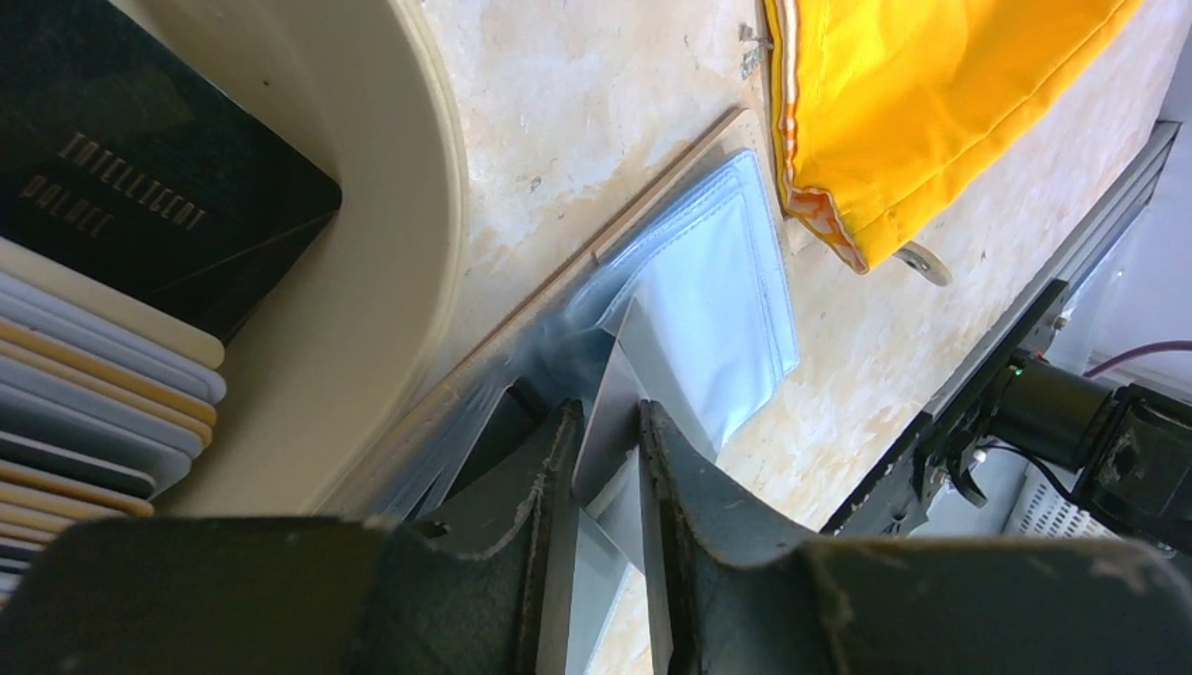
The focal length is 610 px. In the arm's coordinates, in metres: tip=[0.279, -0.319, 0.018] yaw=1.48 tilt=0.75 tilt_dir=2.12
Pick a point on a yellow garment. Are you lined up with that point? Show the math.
Yellow garment: at (912, 83)
Going straight down, the gripper lands at: (606, 416)
Error right in the image ≈ 0.122 m
Error up in the image ≈ 0.072 m
Image right, in the arm's axes = (cos(yaw), sin(yaw)) = (cos(1.48), sin(1.48)) = (0.091, 0.996)
Image up, in the arm's axes = (-sin(yaw), cos(yaw)) = (-0.996, 0.091)
Move = error right × image right + error up × image up = 0.122 × (0.091, 0.996) + 0.072 × (-0.996, 0.091) = (-0.061, 0.128) m
Target = tip + move = (0.279, -0.319) + (-0.061, 0.128) = (0.218, -0.191) m
Length of the move = √((-0.061)² + 0.128²) = 0.142 m
Lined up (within 0.02 m)? 0.142 ≥ 0.02, so no
